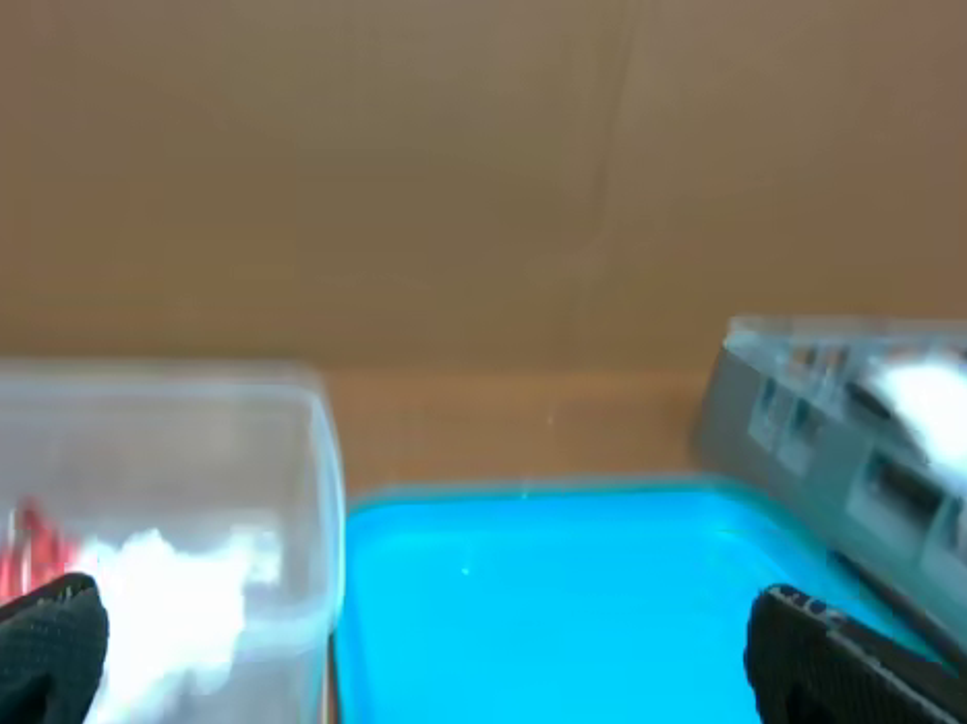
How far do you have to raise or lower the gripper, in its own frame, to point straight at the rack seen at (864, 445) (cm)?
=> down by 14.4 cm
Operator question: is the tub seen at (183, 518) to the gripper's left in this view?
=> yes
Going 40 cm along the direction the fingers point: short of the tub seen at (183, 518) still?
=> no
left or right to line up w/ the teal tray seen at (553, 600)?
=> right
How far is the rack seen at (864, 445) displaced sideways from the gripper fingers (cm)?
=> right by 26.2 cm
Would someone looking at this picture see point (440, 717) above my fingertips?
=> no
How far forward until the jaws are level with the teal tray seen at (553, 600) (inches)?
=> about 8.5 in
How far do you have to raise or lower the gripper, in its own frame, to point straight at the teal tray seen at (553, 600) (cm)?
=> down by 21.3 cm
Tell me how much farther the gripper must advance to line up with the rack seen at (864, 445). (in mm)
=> about 274 mm
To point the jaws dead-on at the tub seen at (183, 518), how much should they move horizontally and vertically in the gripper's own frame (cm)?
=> left by 14.6 cm and down by 17.8 cm
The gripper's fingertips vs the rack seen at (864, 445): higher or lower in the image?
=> lower
